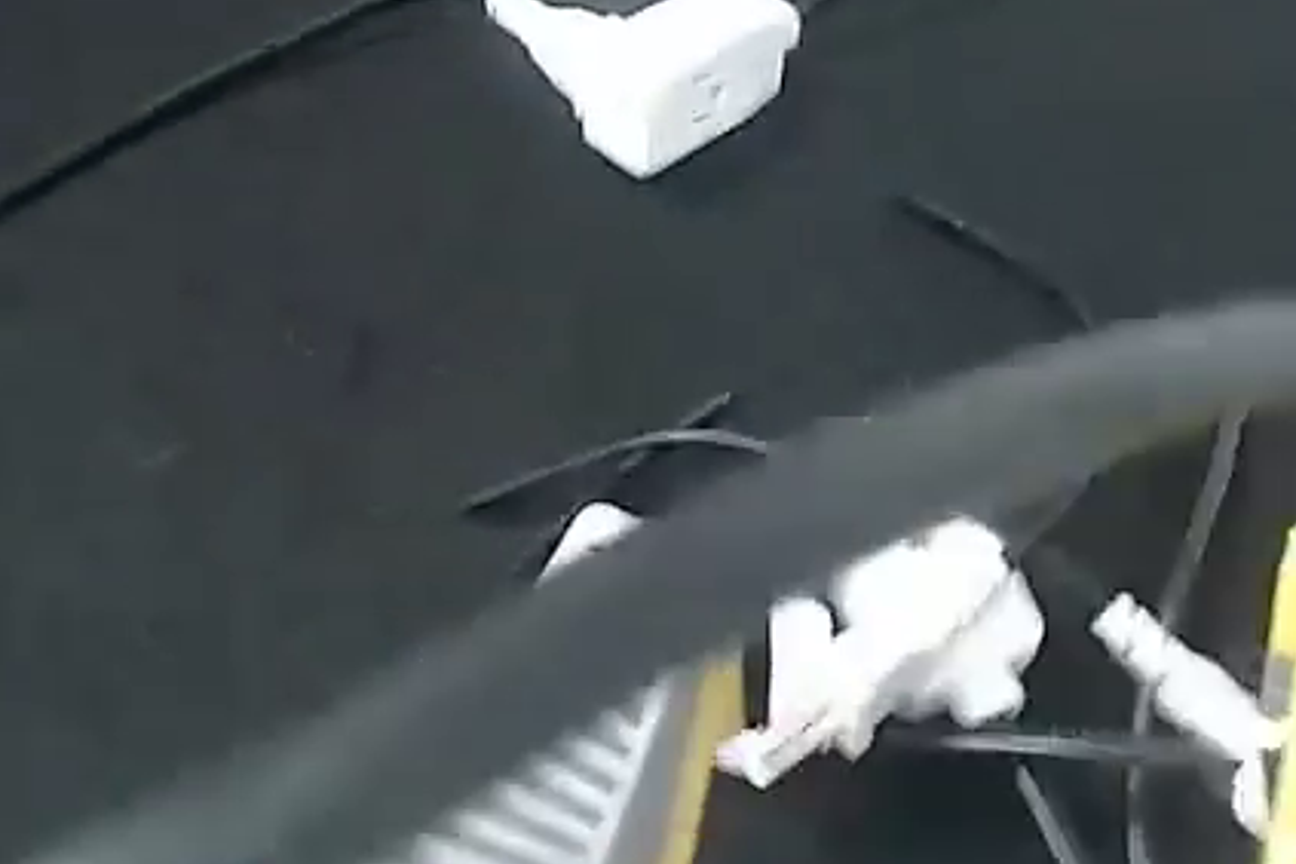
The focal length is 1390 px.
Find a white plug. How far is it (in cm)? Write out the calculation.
Position in the image: (657, 81)
Endpoints: (641, 9), (646, 175)
Size in the image = √((646 - 641)² + (175 - 9)²) = 166 px
Actual size ≈ 3.7 cm
Distance = focal length · actual size / size in the image = 1390 · 3.7 / 166 = 31.0 cm
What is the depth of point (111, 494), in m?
0.262
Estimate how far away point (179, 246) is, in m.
0.295
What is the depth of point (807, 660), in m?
0.238
